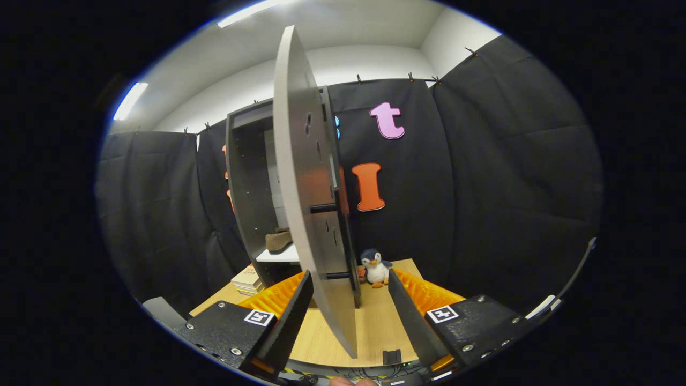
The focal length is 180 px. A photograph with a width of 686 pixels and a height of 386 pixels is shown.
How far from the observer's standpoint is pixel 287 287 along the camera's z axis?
0.11m

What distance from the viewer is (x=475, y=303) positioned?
2.39 inches

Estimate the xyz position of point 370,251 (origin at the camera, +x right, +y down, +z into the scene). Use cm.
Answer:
(10.6, 27.7, 79.5)

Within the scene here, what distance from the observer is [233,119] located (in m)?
0.47

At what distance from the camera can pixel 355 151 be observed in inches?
37.82

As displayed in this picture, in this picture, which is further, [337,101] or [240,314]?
[337,101]

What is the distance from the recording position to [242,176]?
549 mm

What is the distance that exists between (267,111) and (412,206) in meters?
0.89

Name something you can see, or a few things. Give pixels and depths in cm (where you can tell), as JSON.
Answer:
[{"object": "swung-out cabinet door", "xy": [310, 193]}, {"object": "wooden table", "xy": [375, 321], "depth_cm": 48.6}]

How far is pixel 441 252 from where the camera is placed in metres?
0.97

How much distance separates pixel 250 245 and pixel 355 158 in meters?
0.74

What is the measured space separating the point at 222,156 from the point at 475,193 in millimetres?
1652

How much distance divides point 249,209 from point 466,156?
43.34 inches

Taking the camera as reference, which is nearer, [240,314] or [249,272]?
[240,314]

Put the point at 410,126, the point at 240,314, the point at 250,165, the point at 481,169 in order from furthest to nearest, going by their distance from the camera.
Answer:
the point at 410,126, the point at 481,169, the point at 250,165, the point at 240,314

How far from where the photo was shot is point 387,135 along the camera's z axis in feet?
3.04

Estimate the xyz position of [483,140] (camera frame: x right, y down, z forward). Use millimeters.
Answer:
(708, -355, 661)

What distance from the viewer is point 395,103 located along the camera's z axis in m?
0.89
